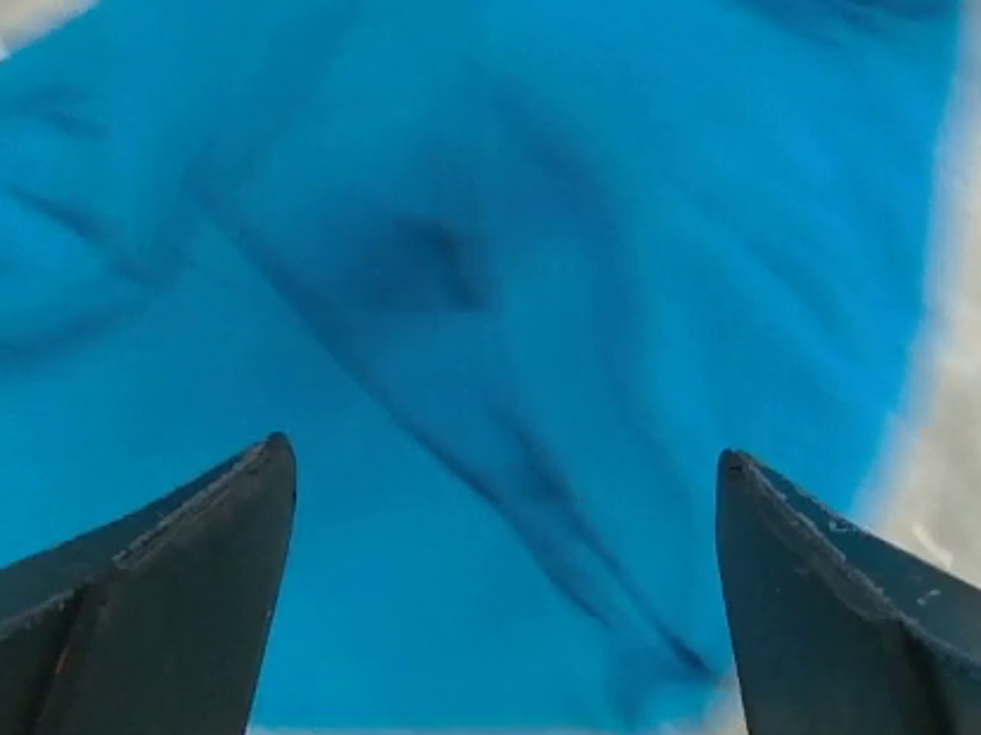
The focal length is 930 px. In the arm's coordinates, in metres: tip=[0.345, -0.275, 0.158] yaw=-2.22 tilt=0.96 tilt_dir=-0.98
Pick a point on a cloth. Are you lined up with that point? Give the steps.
Cloth: pixel (460, 160)
Going straight down, the gripper lands at: (327, 419)
Error right in the image ≈ 0.040 m
Error up in the image ≈ 0.081 m
Image right, in the arm's axes = (cos(yaw), sin(yaw)) = (cos(-2.22), sin(-2.22)) = (-0.605, -0.797)
Image up, in the arm's axes = (-sin(yaw), cos(yaw)) = (0.797, -0.605)
Move = error right · image right + error up · image up = 0.040 · (-0.605, -0.797) + 0.081 · (0.797, -0.605) = (0.040, -0.081) m
Goal = tip + move = (0.345, -0.275) + (0.040, -0.081) = (0.385, -0.356) m
Distance to move = √(0.040² + (-0.081)²) = 0.090 m
Lined up (within 0.02 m)? 0.090 ≥ 0.02, so no
